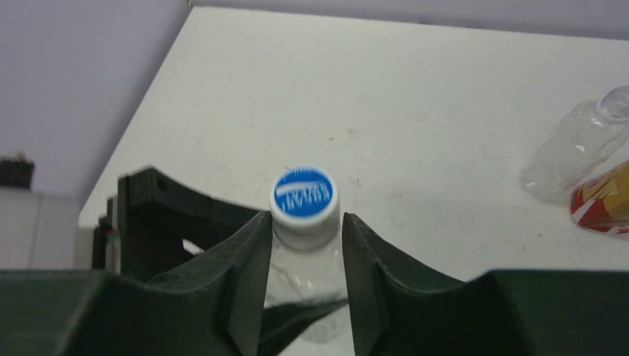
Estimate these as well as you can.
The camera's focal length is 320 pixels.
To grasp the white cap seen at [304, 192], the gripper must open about 2.8 cm.
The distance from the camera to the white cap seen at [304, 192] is 13.4 cm.
